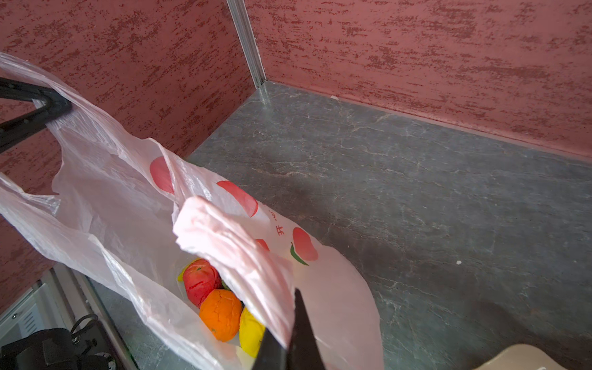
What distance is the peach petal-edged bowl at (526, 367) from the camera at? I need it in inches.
The peach petal-edged bowl at (526, 367) sits about 10.7 inches away.
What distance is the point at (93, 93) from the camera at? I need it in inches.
The point at (93, 93) sits about 18.2 inches away.
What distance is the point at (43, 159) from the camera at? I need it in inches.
The point at (43, 159) sits about 17.3 inches away.
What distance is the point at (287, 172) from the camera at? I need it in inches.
The point at (287, 172) sits about 21.6 inches away.
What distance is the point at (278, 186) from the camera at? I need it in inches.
The point at (278, 186) sits about 21.0 inches away.
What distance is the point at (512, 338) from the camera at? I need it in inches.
The point at (512, 338) sits about 12.9 inches away.
